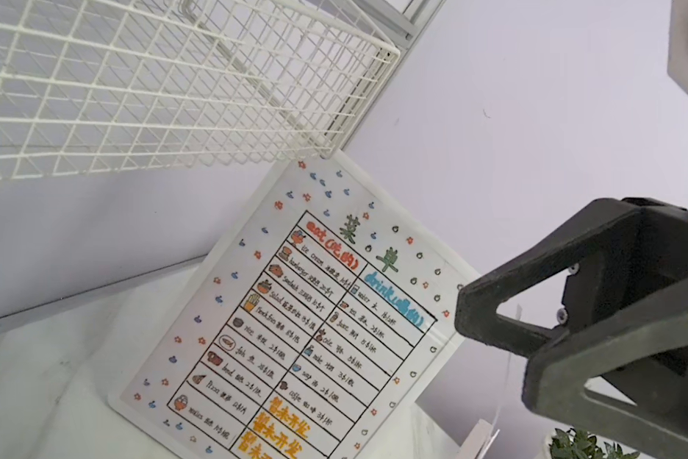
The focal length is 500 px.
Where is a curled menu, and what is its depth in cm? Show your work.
Pixel: (307, 337)
Edge pixels: (203, 262), (396, 409)
Span in pixels = sqrt((396 - 203)^2 + (409 - 262)^2) = 243 px
Physical span: about 22.1 cm
Depth = focal length * physical span / span in pixels = 500 * 22.1 / 243 = 45.5 cm
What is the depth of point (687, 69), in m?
0.154
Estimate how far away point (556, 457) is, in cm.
67.1
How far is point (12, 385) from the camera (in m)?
0.421
